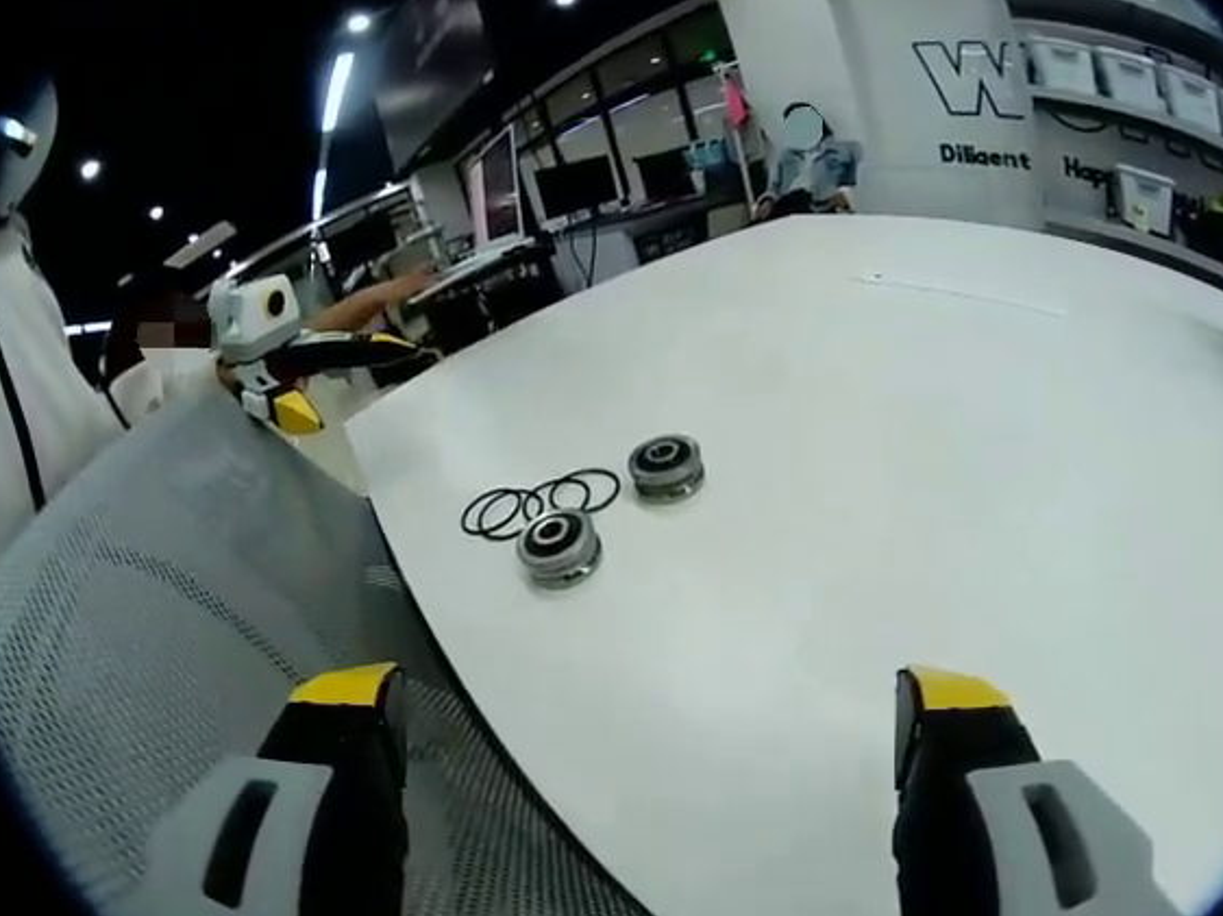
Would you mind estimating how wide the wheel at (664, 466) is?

3.9cm

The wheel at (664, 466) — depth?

24.8cm

